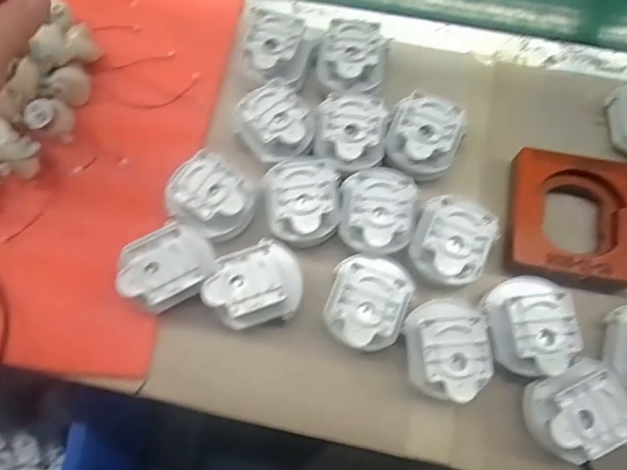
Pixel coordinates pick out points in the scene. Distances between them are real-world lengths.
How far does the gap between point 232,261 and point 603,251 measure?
28.7 centimetres

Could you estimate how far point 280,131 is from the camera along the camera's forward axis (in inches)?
14.95

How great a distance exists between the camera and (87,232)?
1.318ft

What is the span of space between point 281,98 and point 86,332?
241 mm

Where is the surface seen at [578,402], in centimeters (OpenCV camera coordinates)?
(17.8, 11.3, 32.4)

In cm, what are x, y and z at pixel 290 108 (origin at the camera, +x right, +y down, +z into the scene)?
(-1.9, -10.1, 38.5)

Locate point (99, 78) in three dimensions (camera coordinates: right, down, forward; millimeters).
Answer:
(-189, -138, 425)

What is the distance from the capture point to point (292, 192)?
36.6 cm

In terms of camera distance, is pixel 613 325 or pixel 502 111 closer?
pixel 613 325

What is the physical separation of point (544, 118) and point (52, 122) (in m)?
0.430

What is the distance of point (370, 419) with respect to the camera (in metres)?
0.367

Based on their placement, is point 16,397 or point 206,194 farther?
point 16,397

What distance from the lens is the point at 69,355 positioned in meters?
0.371

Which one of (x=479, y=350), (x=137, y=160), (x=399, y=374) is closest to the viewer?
(x=479, y=350)

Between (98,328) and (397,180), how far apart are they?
26.1 centimetres

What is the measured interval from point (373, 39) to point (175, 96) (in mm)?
178

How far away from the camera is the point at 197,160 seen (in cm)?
37.4

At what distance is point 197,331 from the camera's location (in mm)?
376

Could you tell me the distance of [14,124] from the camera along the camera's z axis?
0.404 metres

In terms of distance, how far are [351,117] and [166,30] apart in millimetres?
210

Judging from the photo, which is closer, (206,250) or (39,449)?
(206,250)

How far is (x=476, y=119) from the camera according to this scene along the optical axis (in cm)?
43.2

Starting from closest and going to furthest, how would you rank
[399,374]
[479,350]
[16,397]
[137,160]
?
[479,350]
[399,374]
[137,160]
[16,397]
